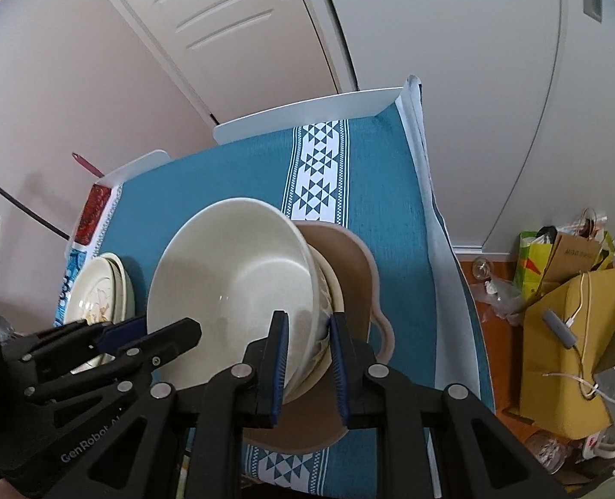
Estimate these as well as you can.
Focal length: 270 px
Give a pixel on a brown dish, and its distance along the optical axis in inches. (349, 270), 6.2 inches
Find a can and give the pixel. Not in frame.
